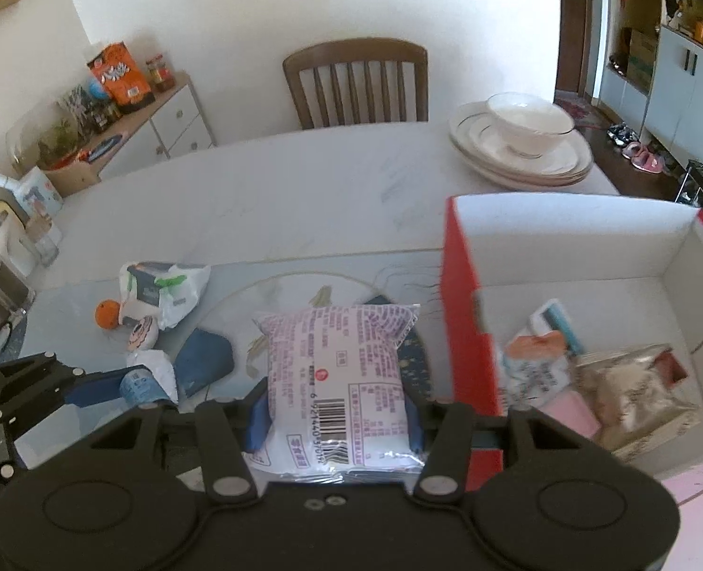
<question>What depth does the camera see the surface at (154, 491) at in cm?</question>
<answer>4.5 centimeters</answer>
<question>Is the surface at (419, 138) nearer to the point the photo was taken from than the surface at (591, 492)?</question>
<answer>no</answer>
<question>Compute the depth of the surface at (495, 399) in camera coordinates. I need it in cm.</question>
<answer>14.7 centimeters</answer>
